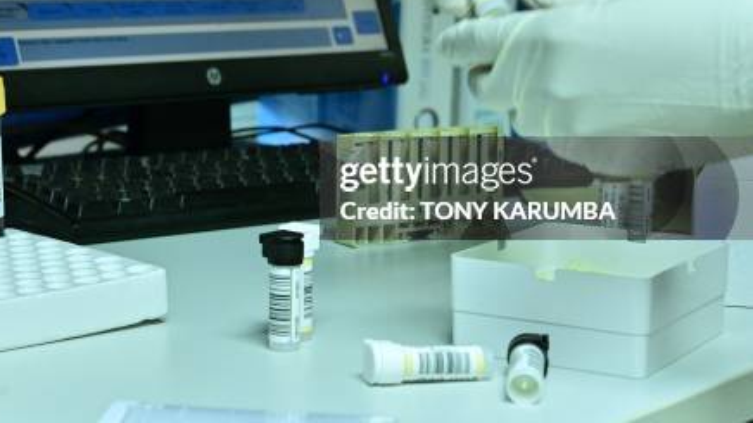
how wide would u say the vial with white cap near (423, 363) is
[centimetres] Approx. 1.6 centimeters.
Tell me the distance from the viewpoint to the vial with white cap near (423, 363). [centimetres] Approx. 100.5 centimeters.
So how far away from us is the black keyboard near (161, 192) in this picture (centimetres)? Approx. 132.8 centimeters.
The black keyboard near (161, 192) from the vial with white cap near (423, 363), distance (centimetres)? Approx. 35.8 centimeters.
